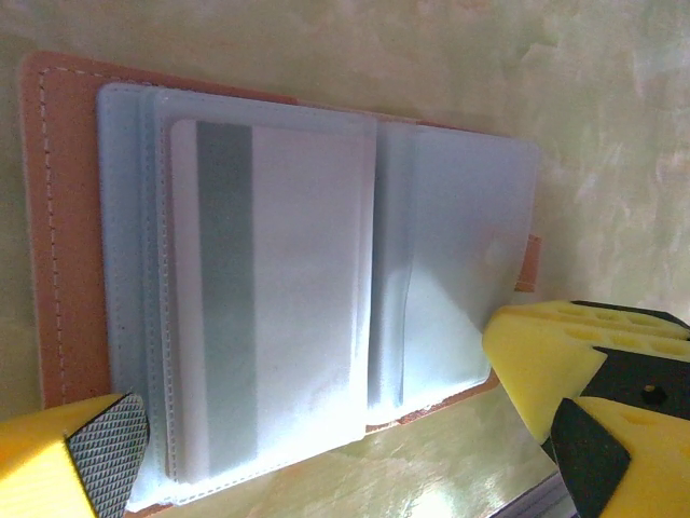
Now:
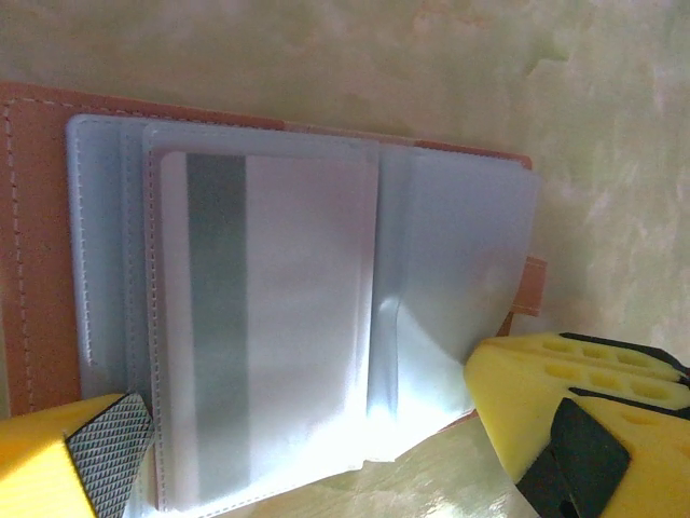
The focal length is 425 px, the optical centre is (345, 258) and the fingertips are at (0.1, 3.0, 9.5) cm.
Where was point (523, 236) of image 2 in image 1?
[524, 213]
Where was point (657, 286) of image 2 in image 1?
[640, 263]
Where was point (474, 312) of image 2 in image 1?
[480, 286]
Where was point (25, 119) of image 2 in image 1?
[59, 88]
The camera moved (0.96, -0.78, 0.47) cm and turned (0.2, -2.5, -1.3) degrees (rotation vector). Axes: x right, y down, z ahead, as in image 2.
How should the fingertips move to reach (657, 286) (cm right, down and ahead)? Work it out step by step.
Same point in image 1: (640, 263)
Lens distortion: small
Without the rotation = (640, 263) rotated by (-0.2, 2.5, 1.3) degrees = (668, 272)
Shift in y = 272 - 286 = -14 px
Pixels from centre = 272 - 258 = 14 px
Depth = (focal length × move down - pixels from centre × move ahead) / shift = (425 × (-0.78) - 14 × 0.47) / (-14) = (-331.5 - 6.58) / (-14) = -338.08 / (-14) = 24.1 cm
Right of the camera ≈ 17.9 cm
Down from the camera ≈ 1.6 cm
Offset = (right, down, depth) - fingertips = (17.9, 1.6, 24.1) - (0.1, 3.0, 9.5) = (17.8, -1.4, 14.6) cm
Between the fingers? no
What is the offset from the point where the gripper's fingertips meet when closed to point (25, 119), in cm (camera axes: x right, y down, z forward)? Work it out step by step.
Same point in image 1: (59, 88)
Lens distortion: small
Without the rotation = (59, 88) rotated by (-0.2, 2.5, 1.3) degrees = (89, 88)
Shift in x = 89 - 25 = 64 px
Pixels from centre = 89 - 345 = -256 px
Depth = (focal length × move right - pixels from centre × move ahead) / shift = (425 × 0.96 - (-256) × 0.47) / 64 = (408 - (-120.32)) / 64 = 528.32 / 64 = 8.3 cm
Right of the camera = (x - centre x) × depth / focal length = (25 - 345) × 8.3 / 425 = -6.2 cm
Down from the camera = (y - centre y) × depth / focal length = (119 - 258) × 8.3 / 425 = -2.7 cm
Offset = (right, down, depth) - fingertips = (-6.2, -2.7, 8.3) - (0.1, 3.0, 9.5) = (-6.3, -5.7, -1.2) cm
Between the fingers? no
